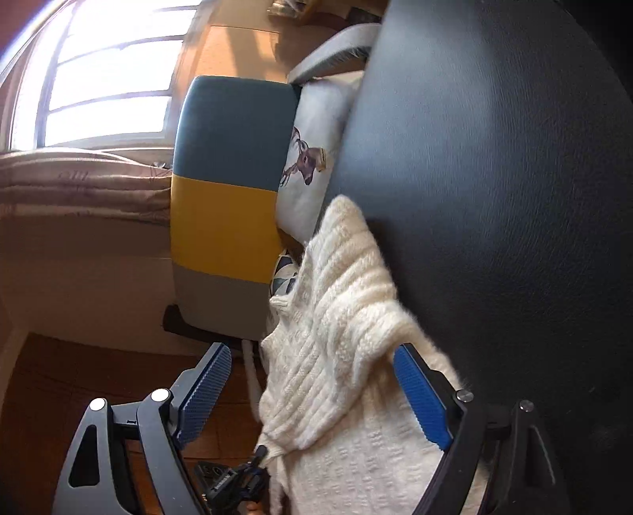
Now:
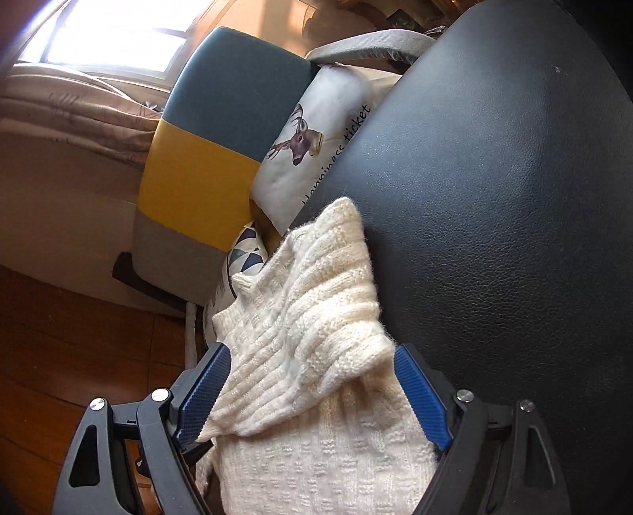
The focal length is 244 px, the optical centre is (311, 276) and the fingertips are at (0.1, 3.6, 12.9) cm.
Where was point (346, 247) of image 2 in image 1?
[351, 239]
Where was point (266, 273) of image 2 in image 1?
[297, 288]
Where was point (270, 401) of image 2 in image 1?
[319, 406]
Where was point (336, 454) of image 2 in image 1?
[384, 444]
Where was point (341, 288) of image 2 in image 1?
[354, 278]
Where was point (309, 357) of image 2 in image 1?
[337, 349]
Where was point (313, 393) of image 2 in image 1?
[349, 385]
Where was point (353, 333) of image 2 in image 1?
[368, 315]
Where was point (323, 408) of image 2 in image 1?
[366, 400]
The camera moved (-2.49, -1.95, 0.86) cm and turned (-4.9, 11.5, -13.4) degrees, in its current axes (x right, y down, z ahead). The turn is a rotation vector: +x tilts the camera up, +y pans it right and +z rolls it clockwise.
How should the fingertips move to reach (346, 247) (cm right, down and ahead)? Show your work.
Match in image 1: (351, 239)
Lens distortion: small
With the camera's turn undone = (351, 239) rotated by (4.9, -11.5, 13.4) degrees = (312, 223)
Shift in x = 312 - 346 = -34 px
Pixels from centre = 312 - 311 = 1 px
Depth = (focal length * move right - pixels from centre * move ahead) / shift = (244 * (-2.49) - 1 * 0.86) / (-34) = (-607.56 - 0.86) / (-34) = -608.42 / (-34) = 17.9 cm
Right of the camera = (x - centre x) * depth / focal length = (346 - 311) * 17.9 / 244 = 2.6 cm
Down from the camera = (y - centre y) * depth / focal length = (247 - 276) * 17.9 / 244 = -2.1 cm
Offset = (right, down, depth) - fingertips = (2.6, -2.1, 17.9) - (0.1, 3.6, 12.9) = (2.5, -5.7, 5.0) cm
Is that point where the fingertips would close? no
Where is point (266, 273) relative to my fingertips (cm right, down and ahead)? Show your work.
Match in image 1: (297, 288)
Lens distortion: small
With the camera's turn undone = (297, 288) rotated by (4.9, -11.5, 13.4) degrees = (247, 258)
Shift in x = 247 - 266 = -19 px
Pixels from centre = 247 - 311 = -64 px
Depth = (focal length * move right - pixels from centre * move ahead) / shift = (244 * (-2.49) - (-64) * 0.86) / (-19) = (-607.56 - (-55.04)) / (-19) = -552.52 / (-19) = 29.1 cm
Right of the camera = (x - centre x) * depth / focal length = (266 - 311) * 29.1 / 244 = -5.4 cm
Down from the camera = (y - centre y) * depth / focal length = (273 - 276) * 29.1 / 244 = -0.4 cm
Offset = (right, down, depth) - fingertips = (-5.4, -0.4, 29.1) - (0.1, 3.6, 12.9) = (-5.5, -4.0, 16.2) cm
Is that point where the fingertips would close? no
